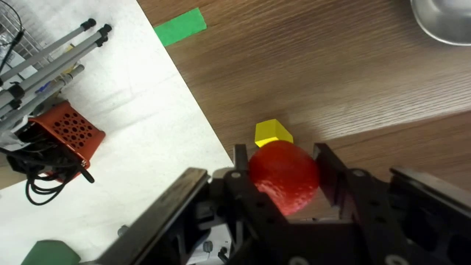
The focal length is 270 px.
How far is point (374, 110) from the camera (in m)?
0.334
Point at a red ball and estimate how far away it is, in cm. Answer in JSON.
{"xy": [283, 169], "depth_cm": 15.1}
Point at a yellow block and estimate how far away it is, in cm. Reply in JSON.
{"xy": [270, 131], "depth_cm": 34.8}
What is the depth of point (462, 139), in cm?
34.1
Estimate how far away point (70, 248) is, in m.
2.143
